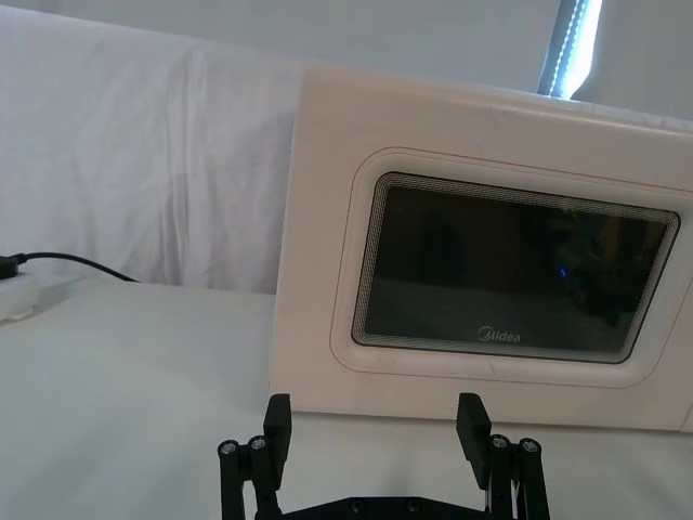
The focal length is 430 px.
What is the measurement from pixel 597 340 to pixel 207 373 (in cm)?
32.2

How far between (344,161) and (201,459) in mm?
212

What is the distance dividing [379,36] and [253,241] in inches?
18.21

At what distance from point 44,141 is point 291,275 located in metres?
0.46

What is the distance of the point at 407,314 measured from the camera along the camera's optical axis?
308 millimetres

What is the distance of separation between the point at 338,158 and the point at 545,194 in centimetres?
14.2

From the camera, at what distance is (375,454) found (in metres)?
0.30

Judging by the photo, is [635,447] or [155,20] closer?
[635,447]

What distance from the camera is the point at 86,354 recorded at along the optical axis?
0.37m

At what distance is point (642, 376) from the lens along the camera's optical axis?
13.53 inches

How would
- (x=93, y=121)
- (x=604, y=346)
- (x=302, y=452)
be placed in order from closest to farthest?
(x=302, y=452) → (x=604, y=346) → (x=93, y=121)

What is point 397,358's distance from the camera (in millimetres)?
314

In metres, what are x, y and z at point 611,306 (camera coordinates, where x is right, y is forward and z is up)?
(0.200, 0.327, -0.036)

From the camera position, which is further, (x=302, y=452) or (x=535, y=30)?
(x=535, y=30)

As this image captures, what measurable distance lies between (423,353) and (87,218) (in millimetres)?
491

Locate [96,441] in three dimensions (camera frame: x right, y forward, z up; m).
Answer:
(-0.166, 0.279, -0.120)

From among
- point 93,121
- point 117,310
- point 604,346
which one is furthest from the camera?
point 93,121

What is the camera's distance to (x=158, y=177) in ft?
1.85

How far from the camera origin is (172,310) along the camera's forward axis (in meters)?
0.48

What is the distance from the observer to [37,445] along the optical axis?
27.0 centimetres

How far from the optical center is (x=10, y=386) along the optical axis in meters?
0.32

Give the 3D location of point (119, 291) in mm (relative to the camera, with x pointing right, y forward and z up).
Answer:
(-271, 502, -39)
